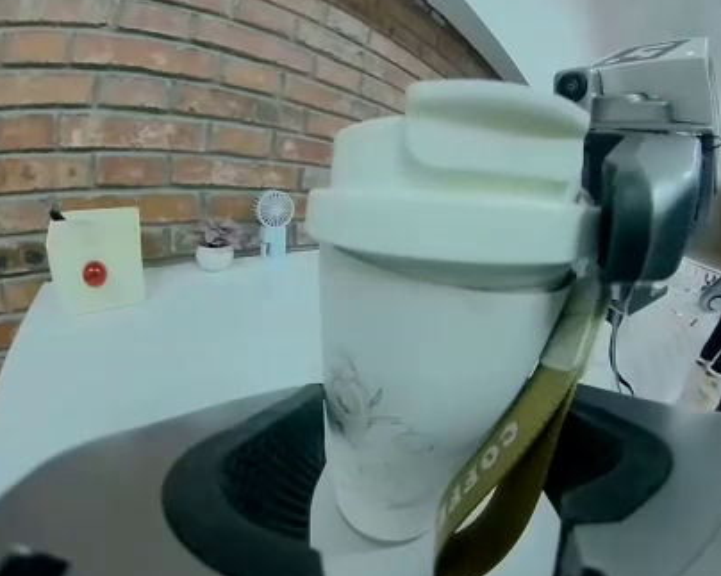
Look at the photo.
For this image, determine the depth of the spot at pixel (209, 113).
382 mm

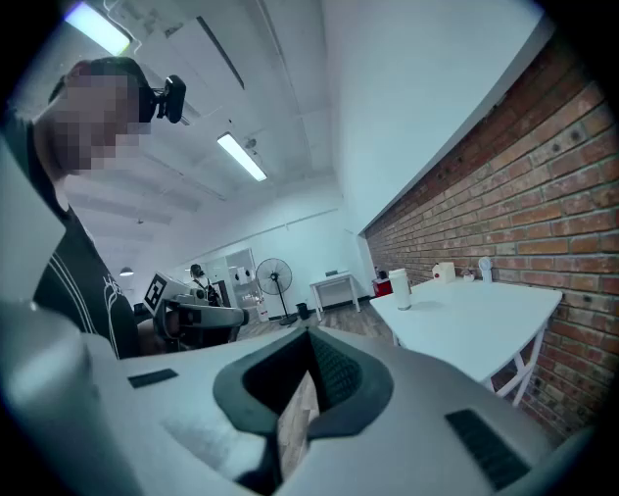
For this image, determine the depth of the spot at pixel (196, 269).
2363 mm

